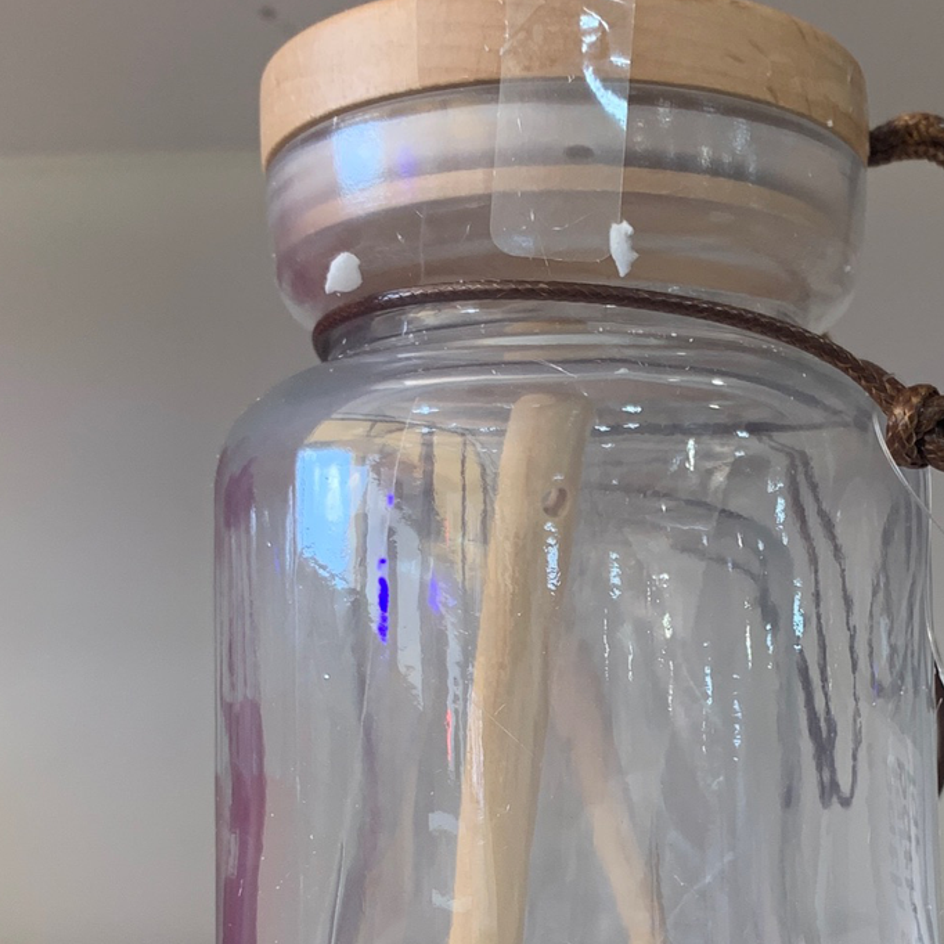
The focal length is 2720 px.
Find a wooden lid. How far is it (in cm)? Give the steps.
Location: (551, 46)
Opposite edges: (269, 64), (851, 58)
Size in pixels = sqrt((851 - 269)**2 + (64 - 58)**2) = 582 px
Actual size ~ 7.0 cm
Distance = focal length * actual size / size in pixels = 2720 * 7.0 / 582 = 32.7 cm
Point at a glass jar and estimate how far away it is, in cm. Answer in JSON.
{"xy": [575, 752], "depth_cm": 35.8}
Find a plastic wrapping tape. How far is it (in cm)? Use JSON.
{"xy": [562, 122], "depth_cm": 32.5}
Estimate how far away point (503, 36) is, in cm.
32.2
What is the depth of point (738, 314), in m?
0.34
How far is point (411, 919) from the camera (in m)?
0.35
